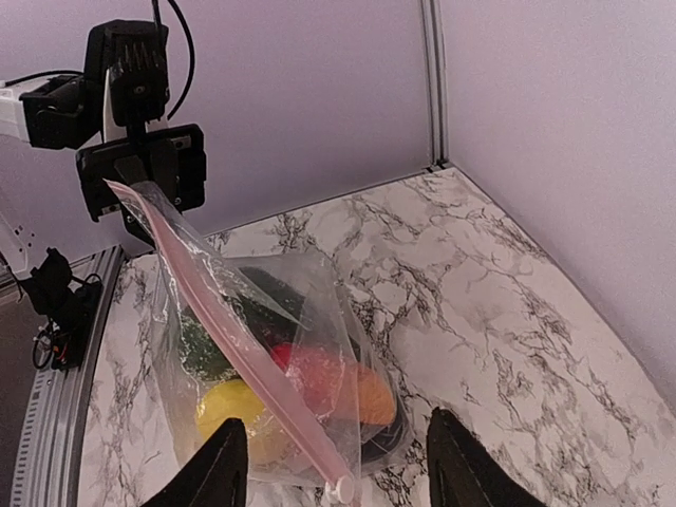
farther from camera: the spot at (627, 255) or the spot at (442, 265)? That's the spot at (442, 265).
How far away from the viewer does the spot at (355, 73) sit? A rough figure will do. I'd say 62 cm.
In three-dimensional space, how far apart are the spot at (442, 265) and the spot at (355, 73)? A rough figure will do. My estimate is 38 cm.
Tell me the distance between the camera and the spot at (637, 355). A rough figure will do. Roughly 33 cm.
How much distance separates the camera from the spot at (43, 435)? A rough figure will do. Estimated at 37 cm.
From the camera's point of view, which is nearer: the spot at (109, 451) or the spot at (128, 226)? Pretty sure it's the spot at (128, 226).
Distance between the spot at (637, 355) and the spot at (128, 226) please
A rough figure will do. The distance is about 57 cm.
Please estimate how far the spot at (627, 255) lies from the spot at (109, 451). A rough figure will do. Just about 68 cm.
